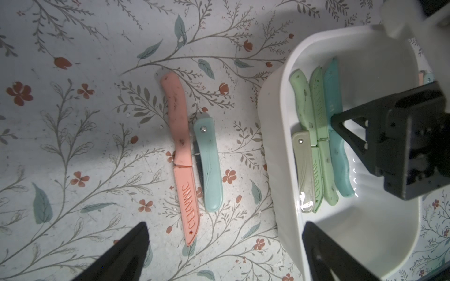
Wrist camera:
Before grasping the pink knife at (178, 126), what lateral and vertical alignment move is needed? Jog 45 millimeters left and 30 millimeters up.
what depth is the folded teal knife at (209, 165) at I'd estimate 166 millimeters.
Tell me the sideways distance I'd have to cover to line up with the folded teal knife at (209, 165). About 16 millimeters left, I think.
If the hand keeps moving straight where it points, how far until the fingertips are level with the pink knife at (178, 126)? Still 81 millimeters.
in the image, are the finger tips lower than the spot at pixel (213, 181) Yes.
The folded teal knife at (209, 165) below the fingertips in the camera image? No.
